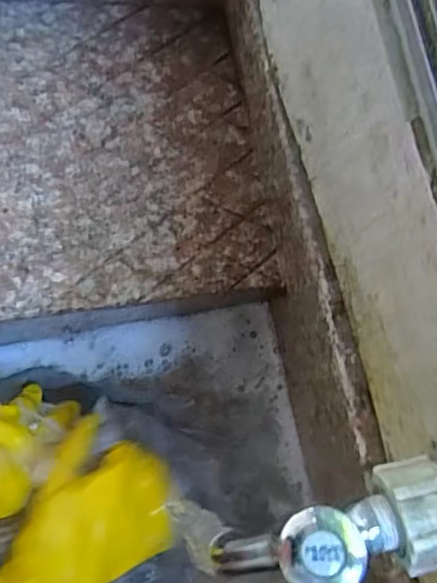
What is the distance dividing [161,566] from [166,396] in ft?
0.52

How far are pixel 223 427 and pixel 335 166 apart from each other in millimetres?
305

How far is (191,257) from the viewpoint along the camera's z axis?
1.701 feet

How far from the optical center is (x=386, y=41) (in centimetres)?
31.6

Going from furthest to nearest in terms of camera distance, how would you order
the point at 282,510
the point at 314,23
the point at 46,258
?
the point at 282,510, the point at 46,258, the point at 314,23

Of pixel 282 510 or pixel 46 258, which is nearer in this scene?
pixel 46 258

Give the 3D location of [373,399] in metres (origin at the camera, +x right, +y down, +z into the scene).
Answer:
(0.095, 0.068, 0.374)

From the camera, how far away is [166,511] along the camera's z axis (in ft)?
1.61

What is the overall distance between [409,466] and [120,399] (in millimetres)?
388

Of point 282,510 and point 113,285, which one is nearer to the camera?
point 113,285

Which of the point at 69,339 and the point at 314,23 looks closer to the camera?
the point at 314,23

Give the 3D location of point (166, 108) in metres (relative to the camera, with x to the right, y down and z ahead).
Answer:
(-0.049, -0.165, 0.550)

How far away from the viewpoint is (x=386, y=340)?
1.137ft

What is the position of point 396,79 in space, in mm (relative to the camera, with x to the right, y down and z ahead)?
(88, -105, 311)

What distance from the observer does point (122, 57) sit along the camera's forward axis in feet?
1.81

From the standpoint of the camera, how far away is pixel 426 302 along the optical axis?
0.30m

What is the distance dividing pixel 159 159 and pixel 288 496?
1.119ft

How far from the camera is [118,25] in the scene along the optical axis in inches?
22.07

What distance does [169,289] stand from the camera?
50.2cm

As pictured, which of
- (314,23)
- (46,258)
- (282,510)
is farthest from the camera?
(282,510)

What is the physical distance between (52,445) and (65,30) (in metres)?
0.37

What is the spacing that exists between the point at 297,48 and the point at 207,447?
35.8 cm

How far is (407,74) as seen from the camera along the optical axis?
306mm
